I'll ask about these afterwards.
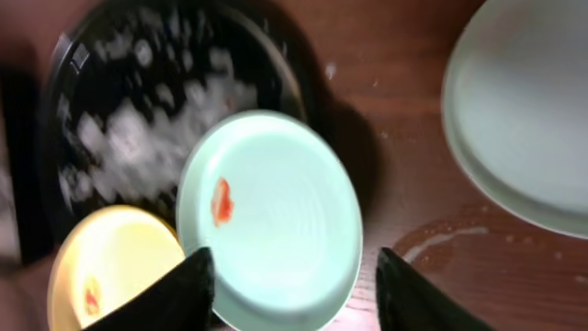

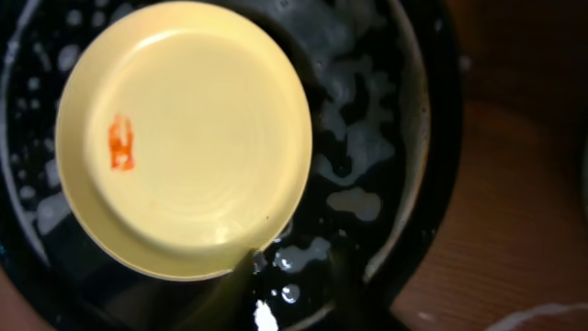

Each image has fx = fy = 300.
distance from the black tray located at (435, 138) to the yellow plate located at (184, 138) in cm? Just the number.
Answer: 17.5
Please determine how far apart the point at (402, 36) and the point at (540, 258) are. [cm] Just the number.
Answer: 16.6
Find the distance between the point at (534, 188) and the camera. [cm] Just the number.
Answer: 18.6
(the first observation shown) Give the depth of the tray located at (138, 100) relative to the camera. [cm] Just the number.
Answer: 32.2
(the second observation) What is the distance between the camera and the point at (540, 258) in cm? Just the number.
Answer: 18.6
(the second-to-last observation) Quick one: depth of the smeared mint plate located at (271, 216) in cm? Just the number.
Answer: 27.2
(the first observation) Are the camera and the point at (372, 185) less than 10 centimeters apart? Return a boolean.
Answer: false
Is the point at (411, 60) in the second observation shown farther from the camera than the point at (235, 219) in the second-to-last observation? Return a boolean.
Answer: false
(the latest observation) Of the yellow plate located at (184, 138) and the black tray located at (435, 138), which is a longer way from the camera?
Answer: yellow plate
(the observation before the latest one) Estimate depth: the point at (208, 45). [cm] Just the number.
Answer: 28.8
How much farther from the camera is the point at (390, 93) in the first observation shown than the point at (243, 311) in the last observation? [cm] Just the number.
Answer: 17.5
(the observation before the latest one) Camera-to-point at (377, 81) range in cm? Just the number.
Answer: 24.2
